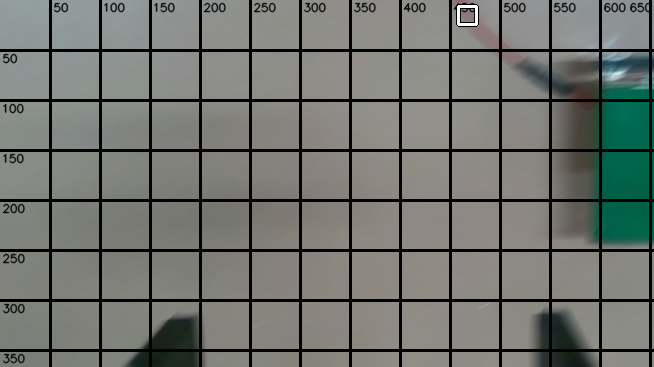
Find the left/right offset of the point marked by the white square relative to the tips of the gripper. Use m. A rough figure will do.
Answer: Best guess: 0.07 m to the right.
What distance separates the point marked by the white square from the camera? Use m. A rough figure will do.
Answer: 0.57 m.
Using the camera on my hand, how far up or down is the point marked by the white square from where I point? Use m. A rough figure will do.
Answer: About 0.12 m up.
